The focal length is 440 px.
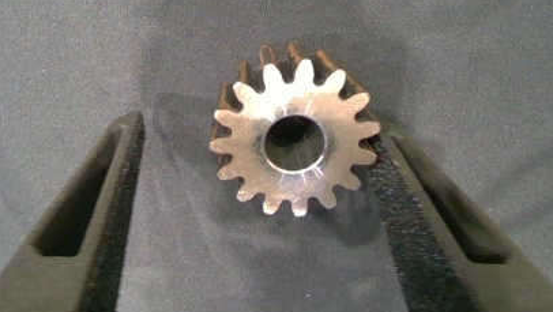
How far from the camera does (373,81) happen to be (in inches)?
5.29

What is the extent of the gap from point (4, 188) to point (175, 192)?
0.058m

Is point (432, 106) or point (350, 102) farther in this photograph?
point (432, 106)

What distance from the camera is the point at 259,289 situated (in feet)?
0.537

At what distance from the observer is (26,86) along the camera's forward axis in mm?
126

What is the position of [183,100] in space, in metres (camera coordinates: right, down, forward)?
(-0.029, -0.017, 0.132)

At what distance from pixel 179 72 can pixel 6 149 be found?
63 mm

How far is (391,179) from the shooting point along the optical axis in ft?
0.350

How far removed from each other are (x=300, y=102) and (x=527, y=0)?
73 millimetres

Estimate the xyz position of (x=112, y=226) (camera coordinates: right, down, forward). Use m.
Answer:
(-0.032, 0.014, 0.083)

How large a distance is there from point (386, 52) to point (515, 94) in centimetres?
4.1

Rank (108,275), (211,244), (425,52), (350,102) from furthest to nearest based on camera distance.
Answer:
1. (211,244)
2. (425,52)
3. (350,102)
4. (108,275)

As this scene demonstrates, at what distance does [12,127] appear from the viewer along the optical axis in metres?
0.131

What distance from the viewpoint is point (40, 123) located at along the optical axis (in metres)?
0.131

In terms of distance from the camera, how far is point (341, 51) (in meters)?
0.130

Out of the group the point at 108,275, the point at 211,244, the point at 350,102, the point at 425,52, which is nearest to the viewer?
the point at 108,275

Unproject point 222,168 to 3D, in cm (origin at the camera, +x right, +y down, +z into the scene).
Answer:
(-1.4, 0.3, 11.5)

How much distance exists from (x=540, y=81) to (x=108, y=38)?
0.415 feet

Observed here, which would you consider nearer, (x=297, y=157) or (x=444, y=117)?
(x=297, y=157)

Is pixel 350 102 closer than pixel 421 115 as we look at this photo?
Yes

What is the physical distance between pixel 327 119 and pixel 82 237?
6.2 cm

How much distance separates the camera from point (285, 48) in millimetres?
128

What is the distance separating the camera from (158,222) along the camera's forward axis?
0.490 ft
